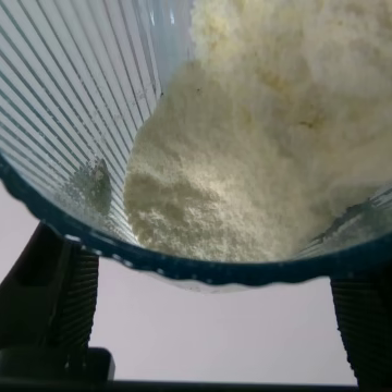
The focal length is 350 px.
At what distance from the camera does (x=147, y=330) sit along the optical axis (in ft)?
1.64

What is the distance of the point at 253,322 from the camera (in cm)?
51.5

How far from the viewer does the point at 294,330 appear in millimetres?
525

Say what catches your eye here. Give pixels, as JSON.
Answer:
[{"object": "cup", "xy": [54, 120]}]

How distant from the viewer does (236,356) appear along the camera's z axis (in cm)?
52.8

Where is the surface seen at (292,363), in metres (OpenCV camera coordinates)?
(0.145, 0.253, 0.538)

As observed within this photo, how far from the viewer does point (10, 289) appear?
0.245 ft

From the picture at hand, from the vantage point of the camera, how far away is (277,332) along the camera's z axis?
0.52m

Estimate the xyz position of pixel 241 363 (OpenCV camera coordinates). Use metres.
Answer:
(0.069, 0.251, 0.530)

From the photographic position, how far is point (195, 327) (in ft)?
1.67

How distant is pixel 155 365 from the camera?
512 millimetres
